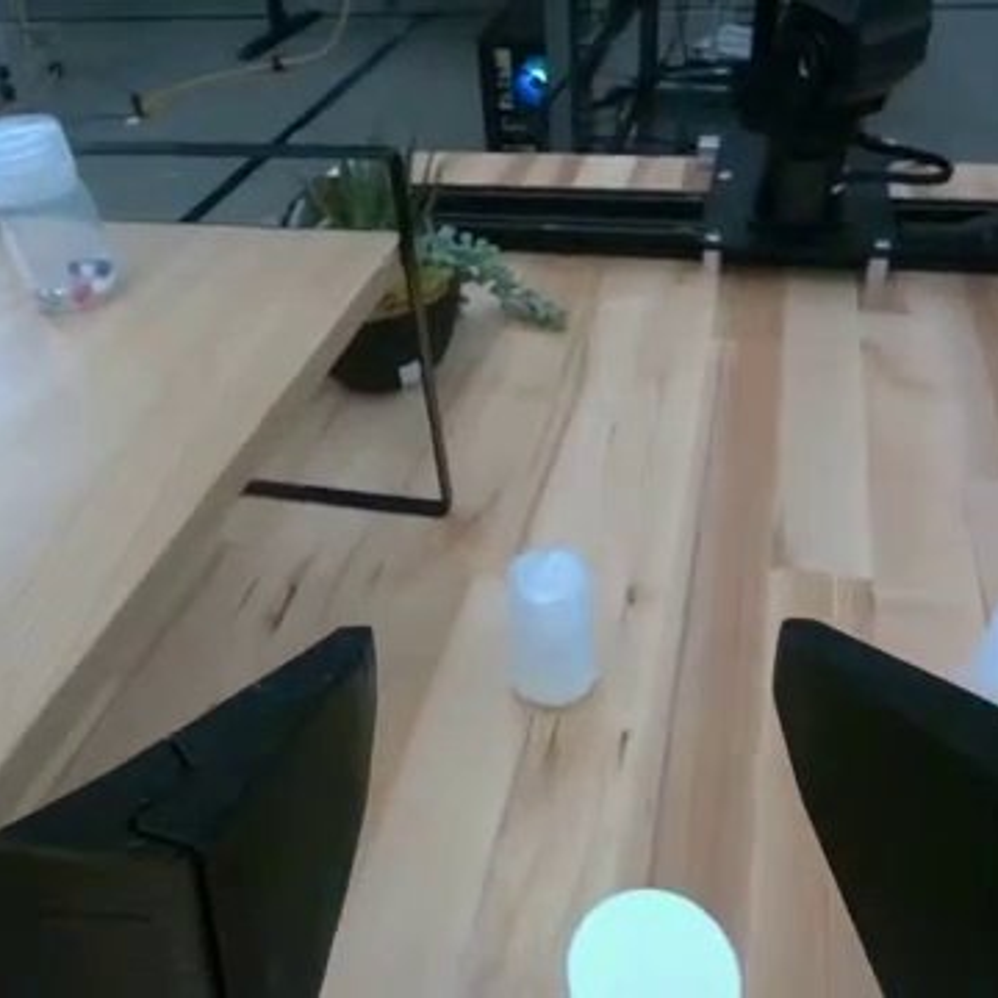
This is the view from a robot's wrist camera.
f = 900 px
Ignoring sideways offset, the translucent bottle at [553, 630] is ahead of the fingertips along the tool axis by 0.201 metres.
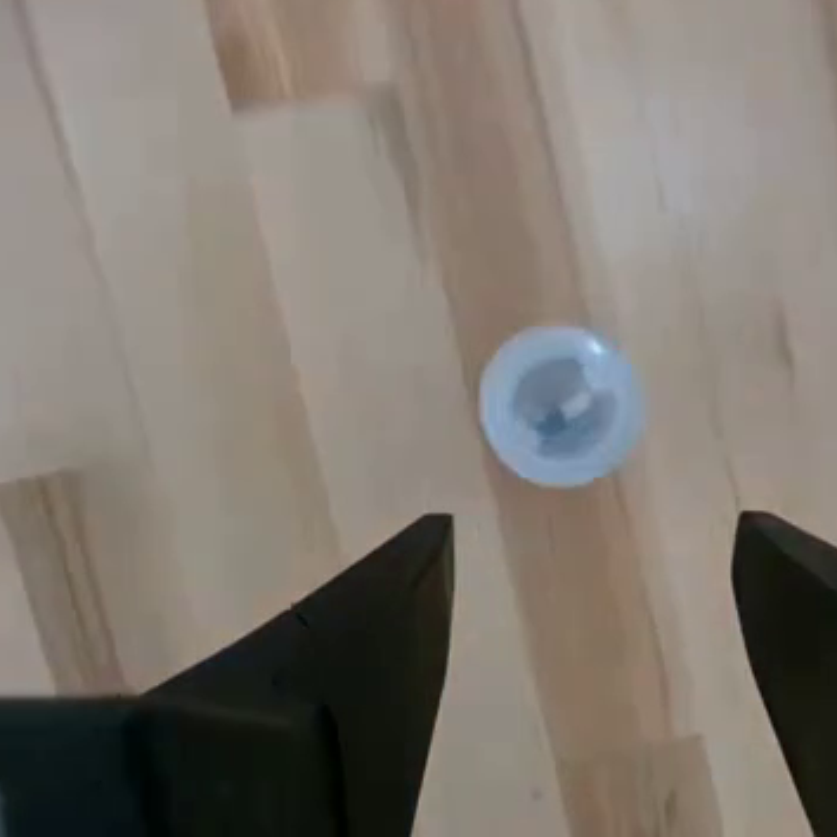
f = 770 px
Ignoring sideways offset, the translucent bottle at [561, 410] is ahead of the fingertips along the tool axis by 0.101 metres.
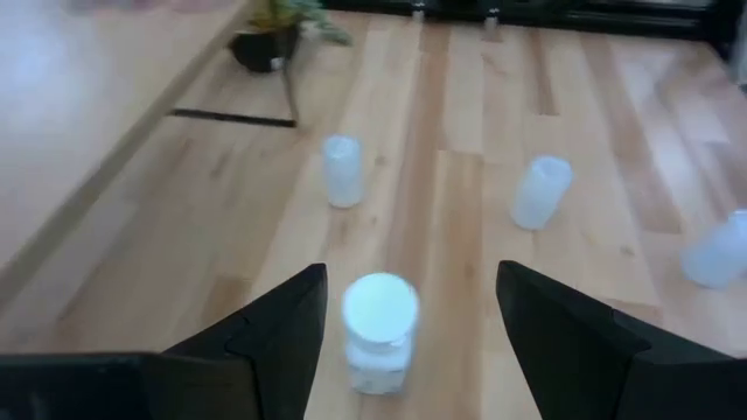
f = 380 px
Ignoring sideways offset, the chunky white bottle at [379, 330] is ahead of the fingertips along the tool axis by 0.061 metres.
